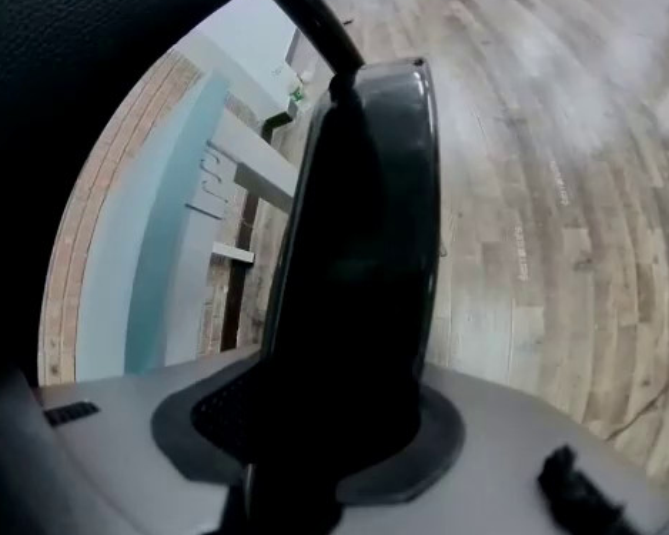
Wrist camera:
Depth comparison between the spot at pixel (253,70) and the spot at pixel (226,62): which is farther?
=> The spot at pixel (253,70)
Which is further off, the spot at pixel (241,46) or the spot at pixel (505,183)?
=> The spot at pixel (241,46)
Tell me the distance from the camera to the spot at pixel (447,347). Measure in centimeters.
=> 67.7 cm
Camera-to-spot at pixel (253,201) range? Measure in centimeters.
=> 117.5 cm
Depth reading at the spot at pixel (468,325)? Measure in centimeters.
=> 65.8 cm
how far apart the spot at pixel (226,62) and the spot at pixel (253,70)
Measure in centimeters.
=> 16.7 cm
